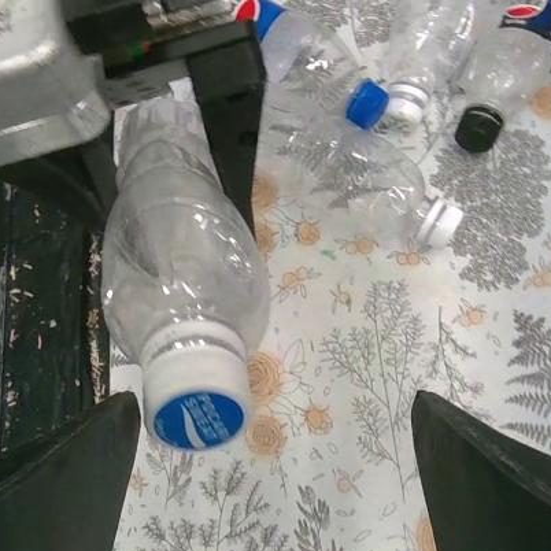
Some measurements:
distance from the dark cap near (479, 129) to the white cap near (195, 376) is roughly 32.4 cm
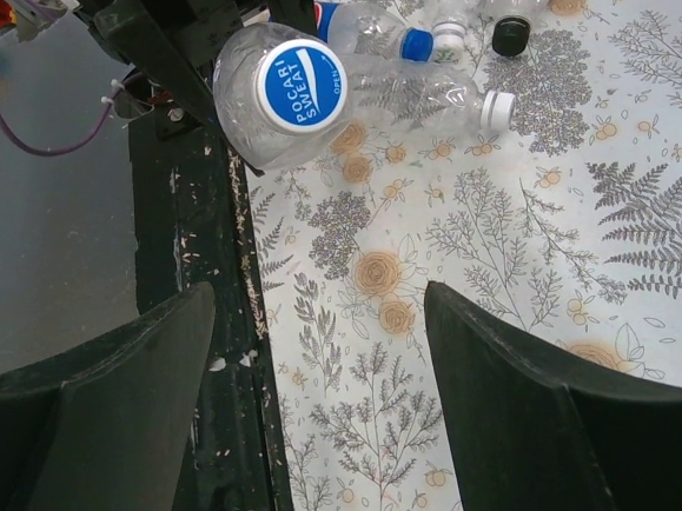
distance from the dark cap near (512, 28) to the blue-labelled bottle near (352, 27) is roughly 14.4 cm
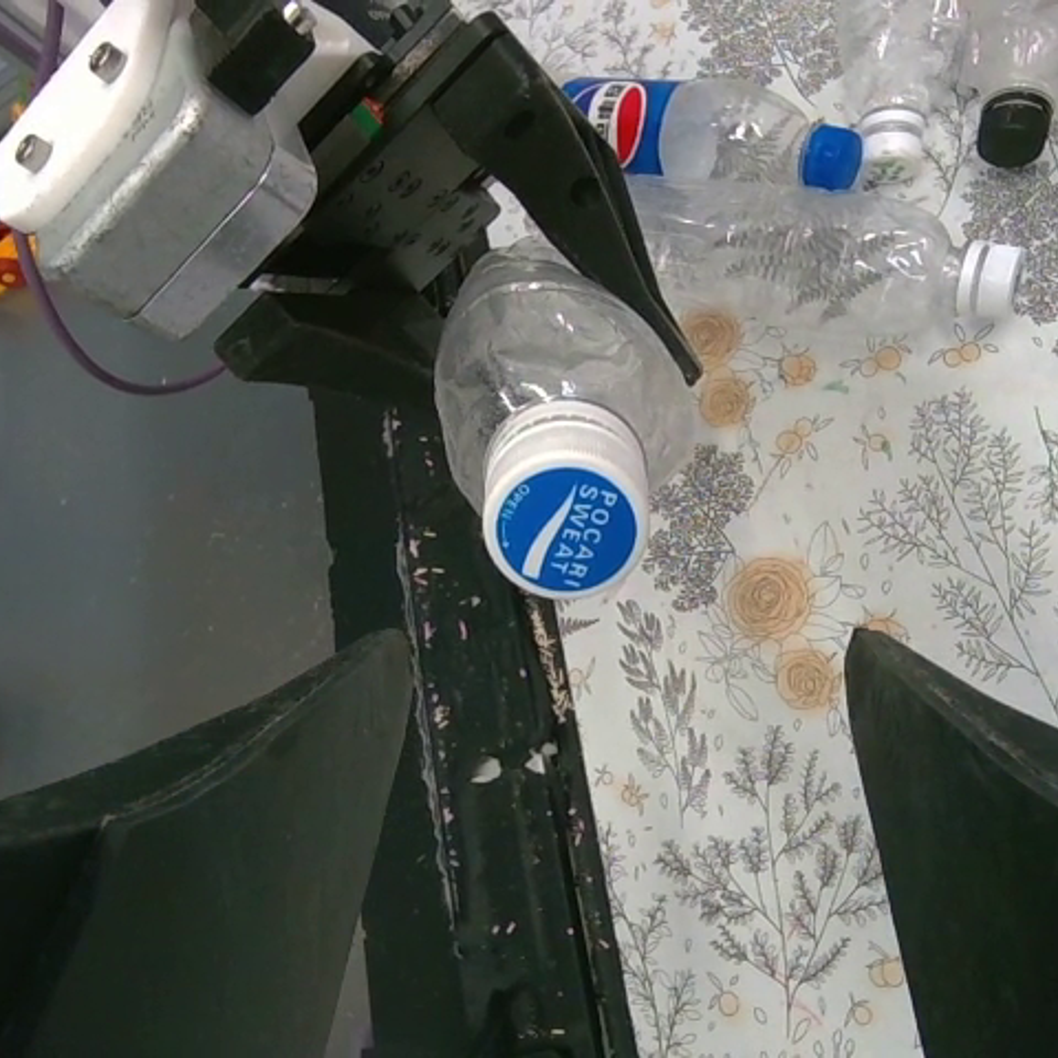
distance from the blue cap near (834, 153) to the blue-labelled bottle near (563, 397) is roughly 30.1 cm
